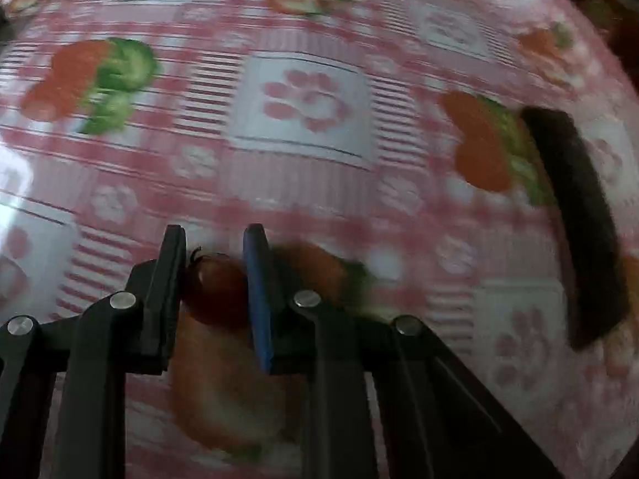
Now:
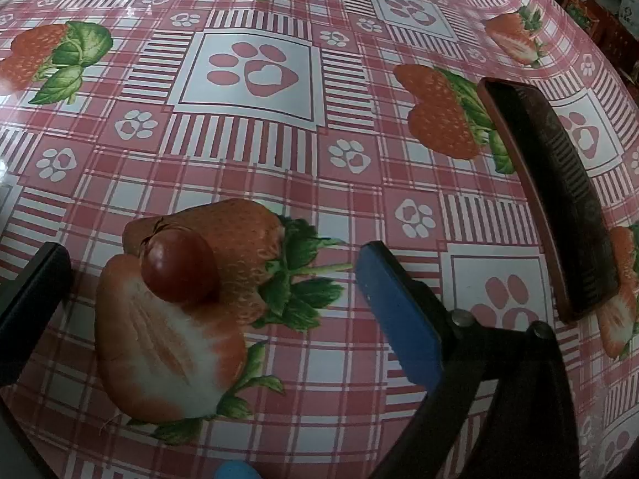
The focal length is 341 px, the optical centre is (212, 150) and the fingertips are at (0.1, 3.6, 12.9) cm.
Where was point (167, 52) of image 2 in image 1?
[217, 78]
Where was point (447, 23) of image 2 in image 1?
[484, 41]
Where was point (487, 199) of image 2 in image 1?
[518, 234]
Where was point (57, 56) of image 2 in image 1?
[102, 79]
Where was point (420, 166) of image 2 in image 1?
[461, 202]
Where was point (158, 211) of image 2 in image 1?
[227, 255]
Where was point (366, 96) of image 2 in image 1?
[413, 129]
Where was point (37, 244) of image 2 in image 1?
[101, 287]
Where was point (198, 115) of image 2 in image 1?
[256, 152]
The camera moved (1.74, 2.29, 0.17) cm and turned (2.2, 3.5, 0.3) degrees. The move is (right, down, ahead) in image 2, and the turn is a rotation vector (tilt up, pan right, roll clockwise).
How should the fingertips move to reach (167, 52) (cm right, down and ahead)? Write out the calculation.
In image 1: (217, 78)
Lens distortion: small
Corrected for the turn = (217, 78) rotated by (-2.2, -3.5, -0.3) degrees = (196, 92)
Disparity in y = 92 − 52 = 40 px
Pixels from centre = 92 − 150 = -58 px
Depth = (focal length × move down − pixels from centre × move ahead) / disparity = (341 × 2.29 − (-58) × 0.17) / 40 = (780.89 − (-9.86)) / 40 = 790.75 / 40 = 19.8 cm
Right of the camera ≈ -2.7 cm
Down from the camera ≈ -5.9 cm
Offset = (right, down, depth) − fingertips = (-2.7, -5.9, 19.8) − (0.1, 3.6, 12.9) = (-2.8, -9.5, 6.9) cm
Between the fingers? no
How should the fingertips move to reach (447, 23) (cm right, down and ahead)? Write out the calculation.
In image 1: (484, 41)
Lens distortion: noticeable, but triangulation still works here
Corrected for the turn = (484, 41) rotated by (-2.2, -3.5, -0.3) degrees = (448, 58)
Disparity in y = 58 − 23 = 35 px
Pixels from centre = 58 − 150 = -92 px
Depth = (focal length × move down − pixels from centre × move ahead) / disparity = (341 × 2.29 − (-92) × 0.17) / 35 = (780.89 − (-15.64)) / 35 = 796.53 / 35 = 22.8 cm
Right of the camera ≈ 20.4 cm
Down from the camera ≈ -11.1 cm
Offset = (right, down, depth) − fingertips = (20.4, -11.1, 22.8) − (0.1, 3.6, 12.9) = (20.3, -14.7, 9.9) cm
Between the fingers? no
